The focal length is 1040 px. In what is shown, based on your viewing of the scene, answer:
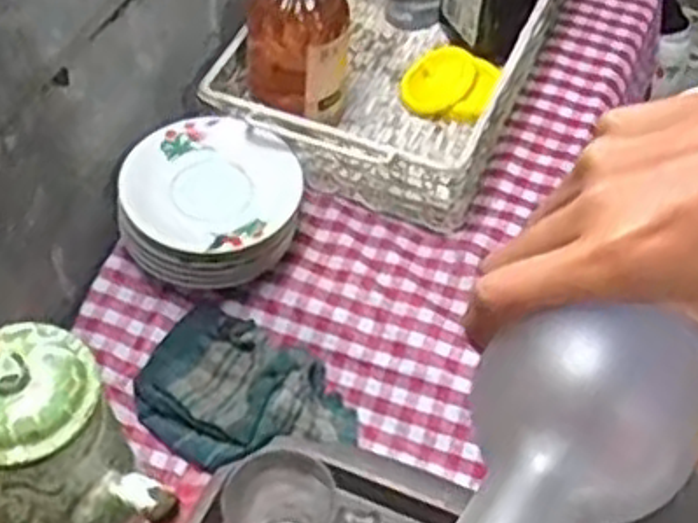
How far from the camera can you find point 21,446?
2.023 ft

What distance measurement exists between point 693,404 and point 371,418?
536mm

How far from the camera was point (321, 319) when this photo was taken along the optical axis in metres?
0.89

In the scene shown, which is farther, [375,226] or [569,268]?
[375,226]

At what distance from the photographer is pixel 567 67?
1.08 metres

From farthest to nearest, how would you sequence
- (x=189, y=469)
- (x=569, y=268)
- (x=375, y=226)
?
1. (x=375, y=226)
2. (x=189, y=469)
3. (x=569, y=268)

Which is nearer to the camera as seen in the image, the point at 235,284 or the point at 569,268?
the point at 569,268

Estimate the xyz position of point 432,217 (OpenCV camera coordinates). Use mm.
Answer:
(75, -39, 930)

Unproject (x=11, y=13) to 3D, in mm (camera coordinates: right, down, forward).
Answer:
(-225, -166, 687)

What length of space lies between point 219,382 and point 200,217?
0.14m

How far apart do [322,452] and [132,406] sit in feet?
0.54

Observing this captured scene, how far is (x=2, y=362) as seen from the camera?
621mm

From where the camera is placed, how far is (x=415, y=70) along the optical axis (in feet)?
3.38

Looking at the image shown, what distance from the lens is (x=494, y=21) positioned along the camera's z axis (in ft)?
3.38

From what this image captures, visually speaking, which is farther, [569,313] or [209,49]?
[209,49]

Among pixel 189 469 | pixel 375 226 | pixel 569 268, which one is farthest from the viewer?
pixel 375 226

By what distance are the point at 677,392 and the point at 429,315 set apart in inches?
21.68

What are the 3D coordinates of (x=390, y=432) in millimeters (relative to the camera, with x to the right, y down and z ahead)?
(34, 137, 844)

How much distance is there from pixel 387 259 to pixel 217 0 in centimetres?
29.2

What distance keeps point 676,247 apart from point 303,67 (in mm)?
671

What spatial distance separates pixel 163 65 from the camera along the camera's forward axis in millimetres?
906

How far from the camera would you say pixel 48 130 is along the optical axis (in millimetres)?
776

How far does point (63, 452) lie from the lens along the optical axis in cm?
63.8
